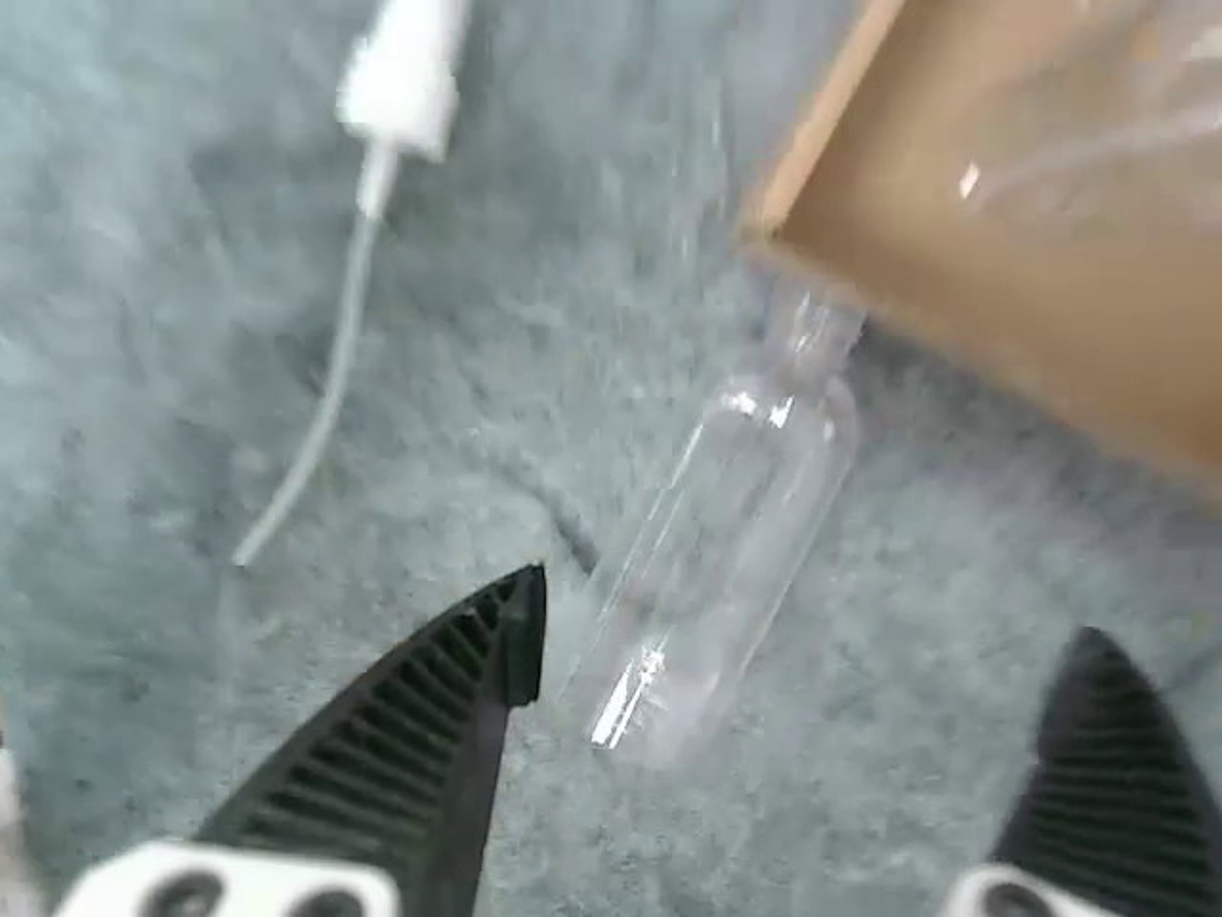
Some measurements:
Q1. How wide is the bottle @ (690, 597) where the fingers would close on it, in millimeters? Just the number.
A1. 41

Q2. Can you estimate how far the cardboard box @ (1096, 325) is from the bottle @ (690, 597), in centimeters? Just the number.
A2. 12

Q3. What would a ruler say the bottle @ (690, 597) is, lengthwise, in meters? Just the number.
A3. 0.13

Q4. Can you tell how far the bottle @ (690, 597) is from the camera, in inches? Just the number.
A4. 9

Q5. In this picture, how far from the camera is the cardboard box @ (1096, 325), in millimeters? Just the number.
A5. 214

